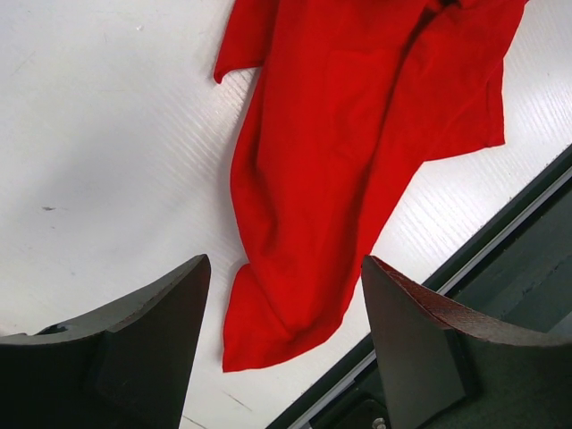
Input: the red cloth at (374, 88) less than 11 centimetres from the end effector fingertips
Return a boolean.
Output: false
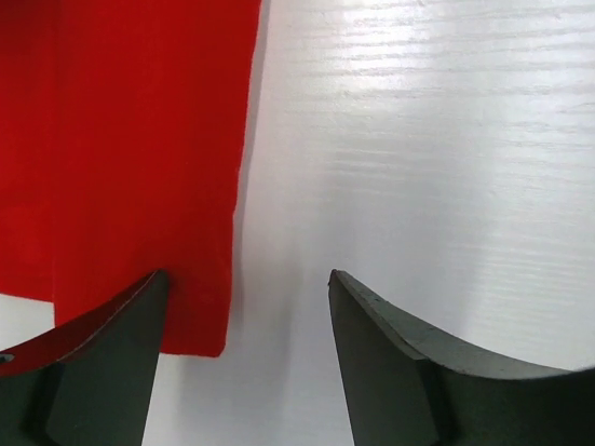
Input: the red cloth at (75, 94) less than 21 centimetres from the end effector fingertips
Return a boolean.
Output: true
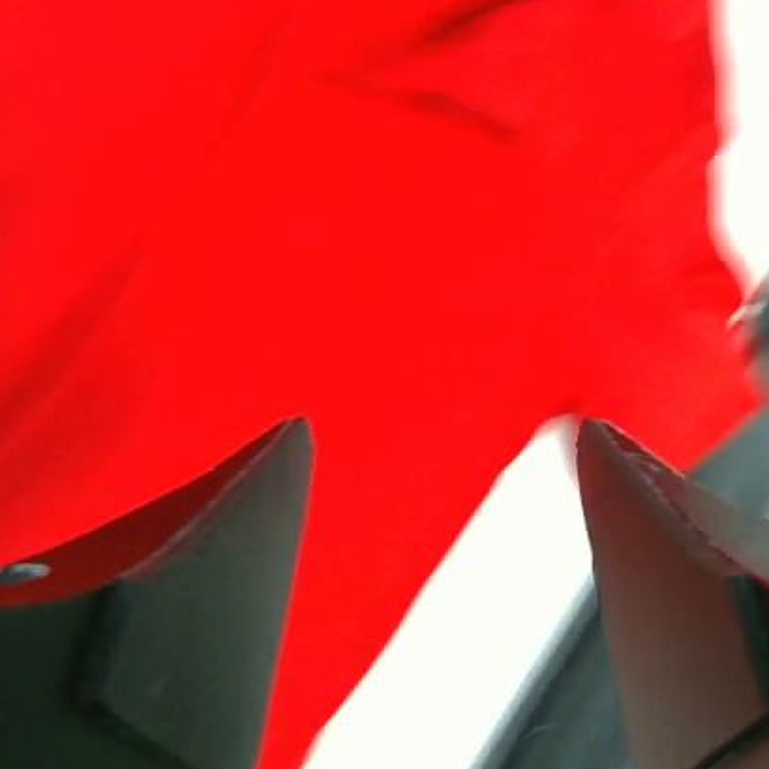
Input: the red cloth at (216, 162) less than 20 centimetres from the end effector fingertips
Return a boolean.
Output: true
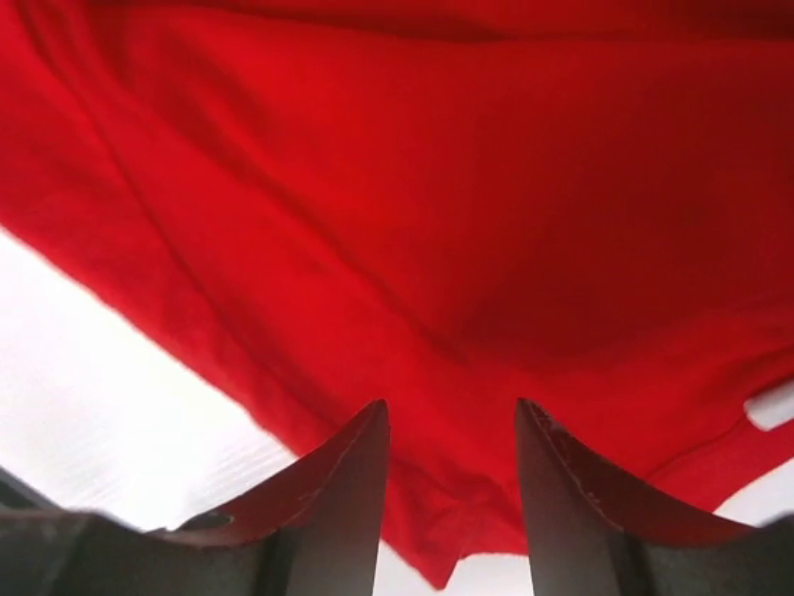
Input: the red cloth at (621, 213) less than 10 centimetres from the end effector fingertips
Return a boolean.
Output: true
